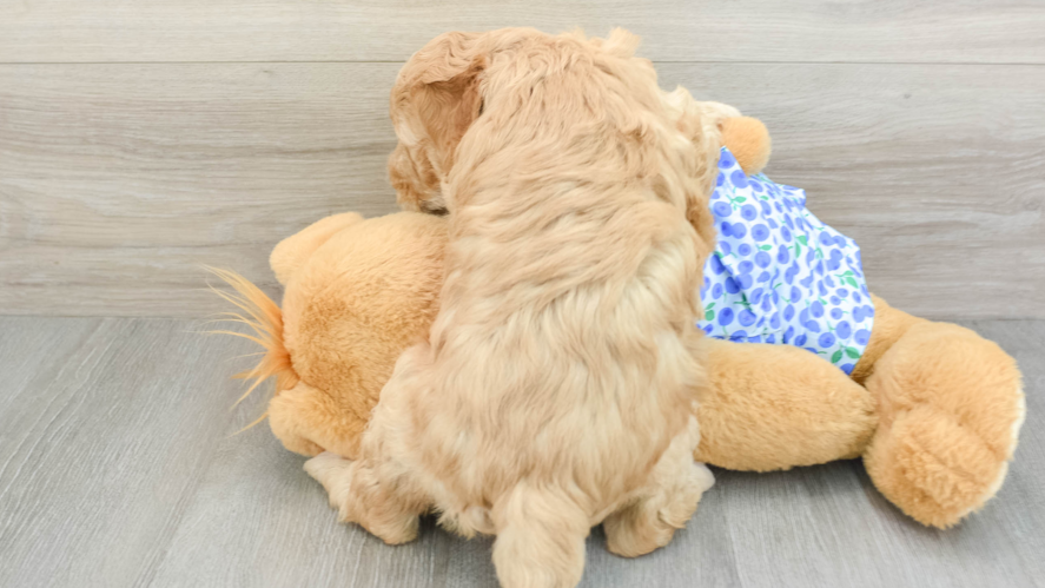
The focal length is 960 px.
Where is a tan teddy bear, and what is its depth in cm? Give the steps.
Location: (742, 413)
Opposite edges: (230, 295), (1019, 424)
Span in the image = √((1019 - 230)² + (424 - 295)²) = 799 px
Actual span ≈ 46.0 cm
Distance from the camera = focal length × actual span / span in the image = 960 × 46.0 / 799 = 55.3 cm
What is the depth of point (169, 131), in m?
0.682
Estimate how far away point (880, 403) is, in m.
0.565
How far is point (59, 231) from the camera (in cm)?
72.1
